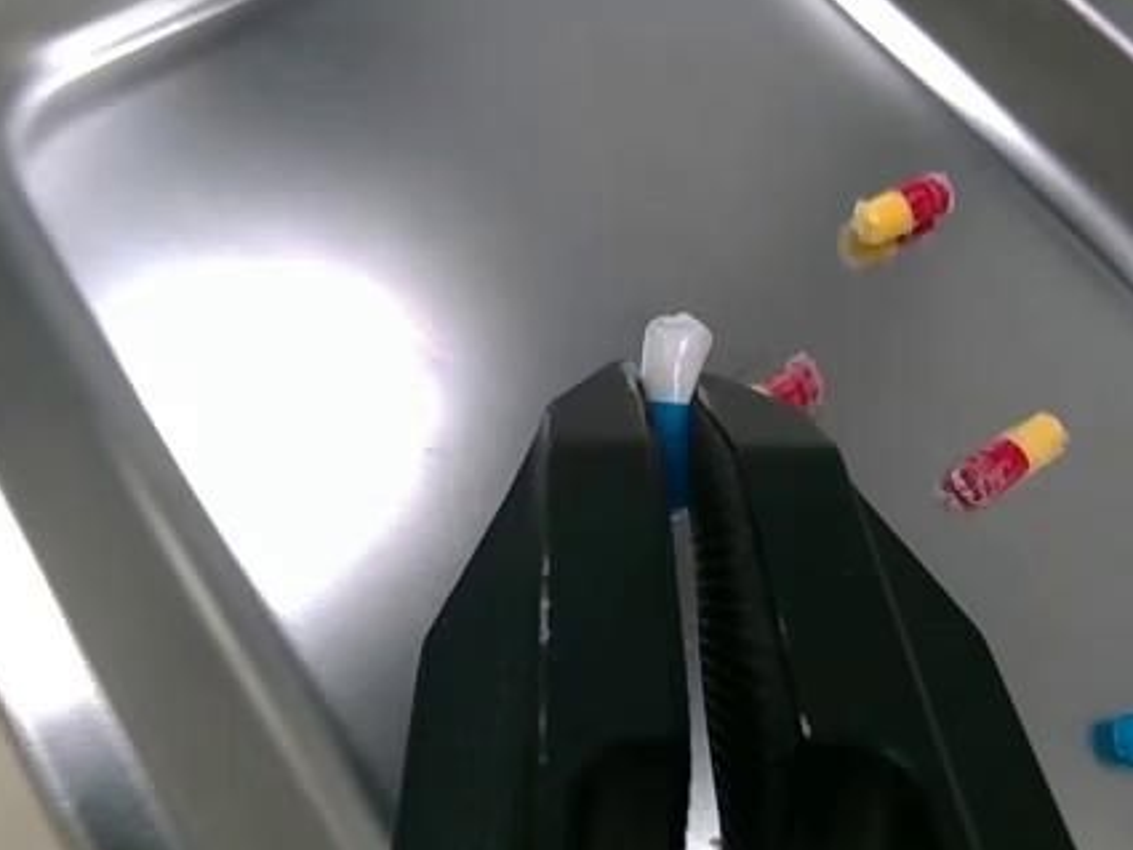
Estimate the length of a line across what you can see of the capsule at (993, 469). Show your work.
Real size: about 2.4 cm
Opposite edges: (948, 500), (1061, 424)
Size in pixels = sqrt((1061 - 948)^2 + (500 - 424)^2) = 136 px
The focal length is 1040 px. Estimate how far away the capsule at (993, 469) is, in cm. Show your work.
Depth = focal length * real size / size in pixels = 1040 * 2.4 / 136 = 18.4 cm
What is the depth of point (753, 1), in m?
0.226
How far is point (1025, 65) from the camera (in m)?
0.205
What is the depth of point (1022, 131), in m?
0.208
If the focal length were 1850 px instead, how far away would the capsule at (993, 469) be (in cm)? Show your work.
Depth = focal length * real size / size in pixels = 1850 * 2.4 / 136 = 32.6 cm
